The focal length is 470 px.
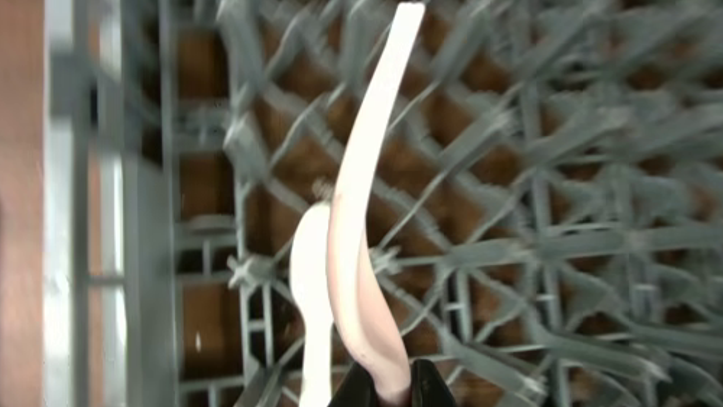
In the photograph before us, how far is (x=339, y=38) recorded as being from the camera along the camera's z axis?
275 millimetres

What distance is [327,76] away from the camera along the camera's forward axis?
270 millimetres

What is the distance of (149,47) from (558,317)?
0.868ft

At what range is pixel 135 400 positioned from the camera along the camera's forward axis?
193 mm

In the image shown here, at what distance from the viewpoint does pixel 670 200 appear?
26.8 centimetres

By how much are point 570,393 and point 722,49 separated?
0.724ft

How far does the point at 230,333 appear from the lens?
251 millimetres

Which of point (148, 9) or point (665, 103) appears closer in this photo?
point (148, 9)

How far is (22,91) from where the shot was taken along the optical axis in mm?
268

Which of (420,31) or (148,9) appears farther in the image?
(420,31)

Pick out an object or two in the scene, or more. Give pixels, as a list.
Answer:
- white plastic fork (366,199)

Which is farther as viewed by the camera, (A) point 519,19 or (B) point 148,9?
(A) point 519,19

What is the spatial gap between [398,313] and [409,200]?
62mm

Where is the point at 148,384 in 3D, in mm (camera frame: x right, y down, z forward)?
(-91, 78, 205)

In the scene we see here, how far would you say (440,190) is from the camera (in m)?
0.267

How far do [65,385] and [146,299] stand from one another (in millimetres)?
59

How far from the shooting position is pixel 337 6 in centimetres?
27.3

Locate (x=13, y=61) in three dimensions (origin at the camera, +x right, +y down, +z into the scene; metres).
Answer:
(-0.191, -0.078, 0.270)
